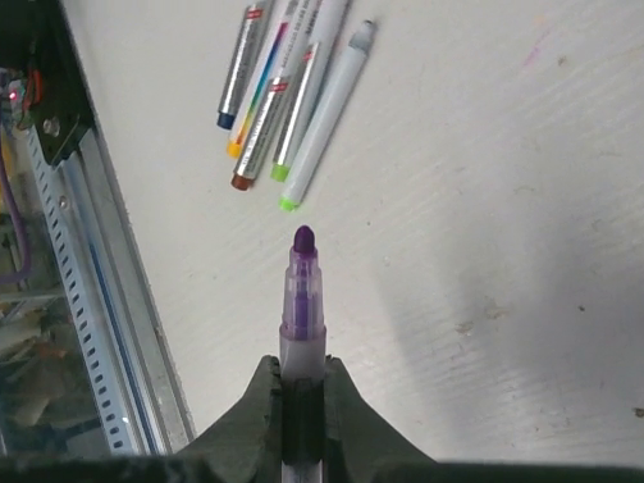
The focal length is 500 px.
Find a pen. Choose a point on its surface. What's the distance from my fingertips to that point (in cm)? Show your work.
Where the fingertips would meet: pixel (305, 367), depth ≈ 14.9 cm
Pen: pixel (347, 71), depth ≈ 19.7 cm
Forward = object depth - fingertip depth = 19.7 - 14.9 = 4.8 cm
Right of the fingertips ≈ 1.6 cm
Down from the fingertips ≈ -11.2 cm
Straight-line distance = √(forward² + right² + down²) = √(4.8² + 1.6² + (-11.2)²) = 12.3 cm
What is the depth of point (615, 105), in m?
0.145
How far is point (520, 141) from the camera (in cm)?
16.3
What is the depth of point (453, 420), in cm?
19.1
